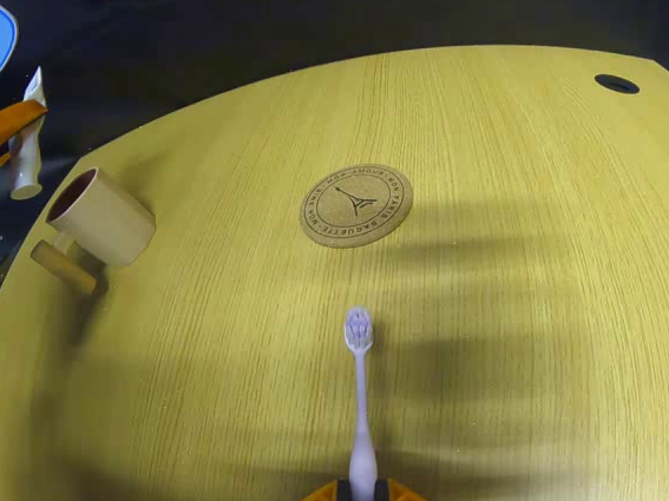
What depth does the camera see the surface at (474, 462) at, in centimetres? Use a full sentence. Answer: The z-distance from the camera to the surface at (474, 462) is 16.2 cm.
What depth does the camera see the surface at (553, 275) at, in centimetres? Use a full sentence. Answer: The z-distance from the camera to the surface at (553, 275) is 21.5 cm.
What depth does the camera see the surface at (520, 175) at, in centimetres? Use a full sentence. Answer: The z-distance from the camera to the surface at (520, 175) is 27.4 cm.
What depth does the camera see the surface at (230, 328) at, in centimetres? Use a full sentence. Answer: The z-distance from the camera to the surface at (230, 328) is 27.4 cm.
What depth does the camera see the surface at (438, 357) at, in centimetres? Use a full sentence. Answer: The z-distance from the camera to the surface at (438, 357) is 20.9 cm.
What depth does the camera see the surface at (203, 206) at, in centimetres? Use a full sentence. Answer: The z-distance from the camera to the surface at (203, 206) is 38.4 cm.
